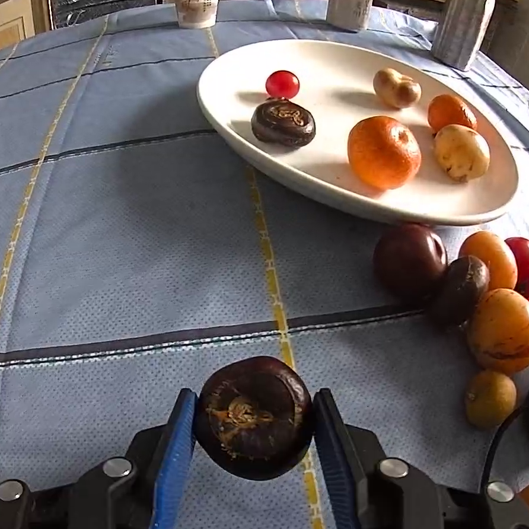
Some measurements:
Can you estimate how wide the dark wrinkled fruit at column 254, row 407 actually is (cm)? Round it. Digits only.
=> 4
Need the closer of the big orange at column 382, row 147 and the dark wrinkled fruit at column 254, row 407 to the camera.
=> dark wrinkled fruit
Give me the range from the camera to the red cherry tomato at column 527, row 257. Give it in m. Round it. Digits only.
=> 0.18
